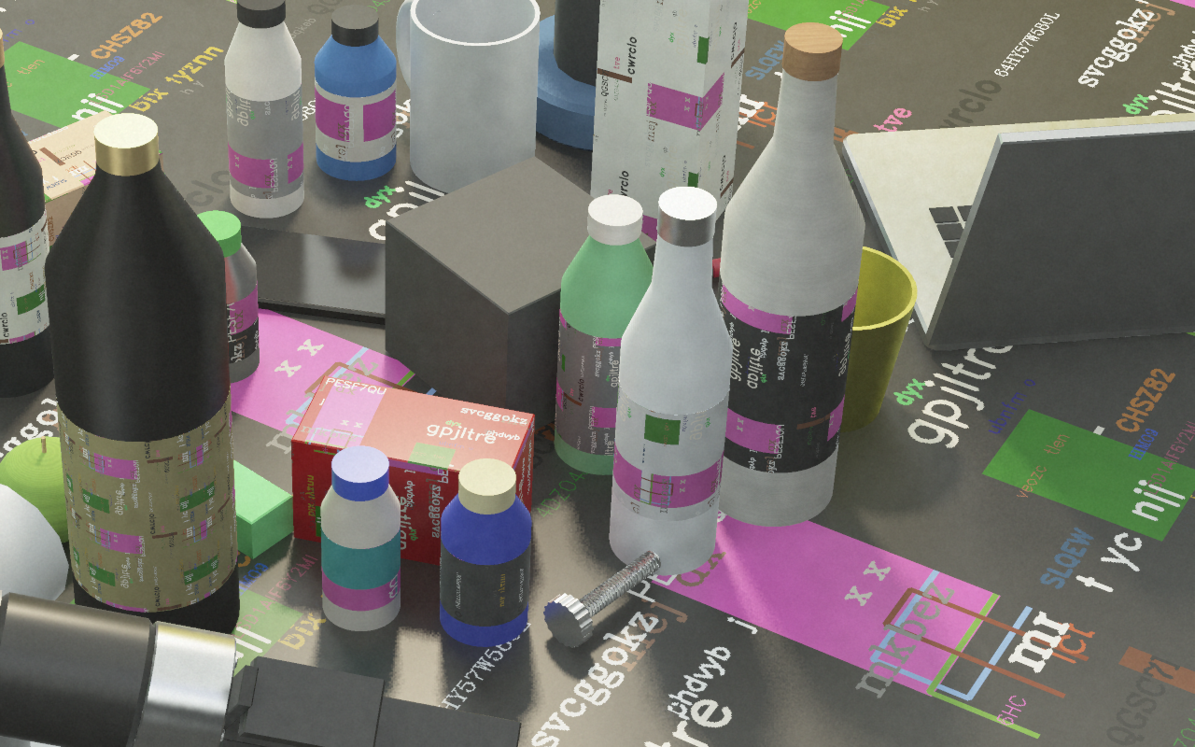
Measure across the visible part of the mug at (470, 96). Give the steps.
True span: about 8.1 cm
Edges: (410, 96), (536, 96)
Apparent span = 536 - 410 = 126 px
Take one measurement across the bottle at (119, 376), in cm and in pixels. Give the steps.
True span: about 8.6 cm
Edges: (55, 379), (229, 371)
Apparent span = sqrt((229 - 55)^2 + (379 - 371)^2) = 174 px
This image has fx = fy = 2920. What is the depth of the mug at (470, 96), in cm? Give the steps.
Depth = focal length * true span / apparent span = 2920 * 8.1 / 126 = 187.7 cm
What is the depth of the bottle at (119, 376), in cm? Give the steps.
Depth = focal length * true span / apparent span = 2920 * 8.6 / 174 = 144.3 cm
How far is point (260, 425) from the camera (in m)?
1.710
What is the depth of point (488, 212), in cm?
172.1
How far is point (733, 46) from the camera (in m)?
1.815
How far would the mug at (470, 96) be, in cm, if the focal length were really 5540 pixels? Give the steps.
Depth = focal length * true span / apparent span = 5540 * 8.1 / 126 = 356.1 cm
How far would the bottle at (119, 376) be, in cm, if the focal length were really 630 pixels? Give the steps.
Depth = focal length * true span / apparent span = 630 * 8.6 / 174 = 31.1 cm
